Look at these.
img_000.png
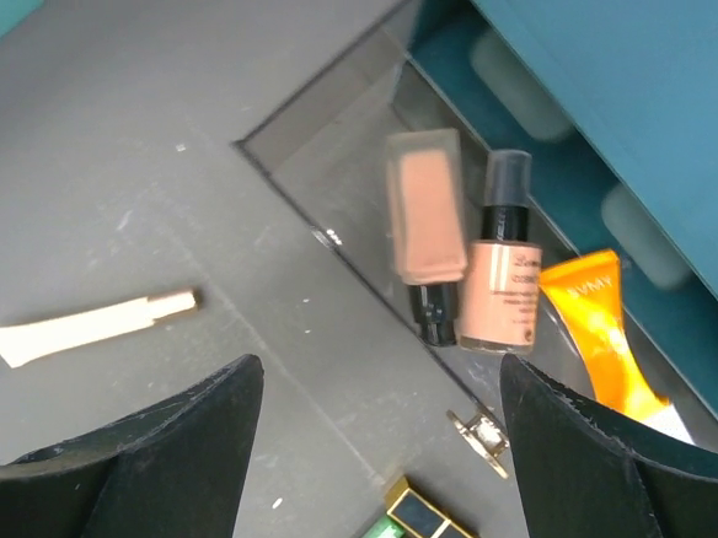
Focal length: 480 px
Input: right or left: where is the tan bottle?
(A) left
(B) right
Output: (B) right
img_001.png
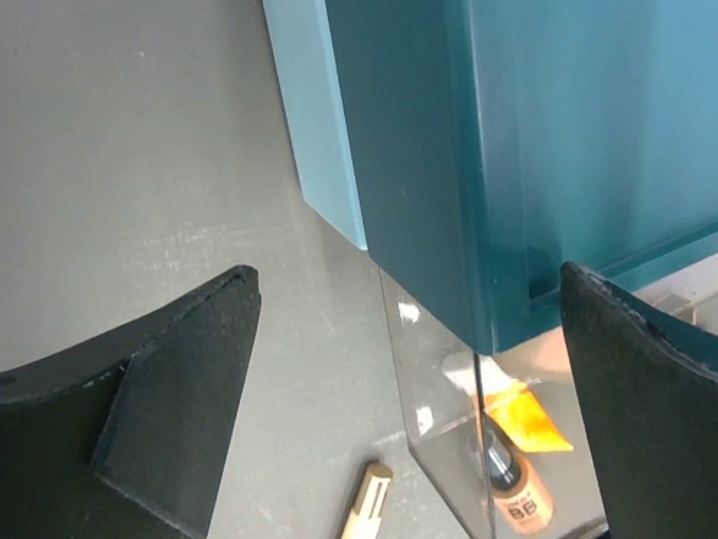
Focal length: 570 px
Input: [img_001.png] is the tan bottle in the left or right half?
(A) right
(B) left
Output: (A) right
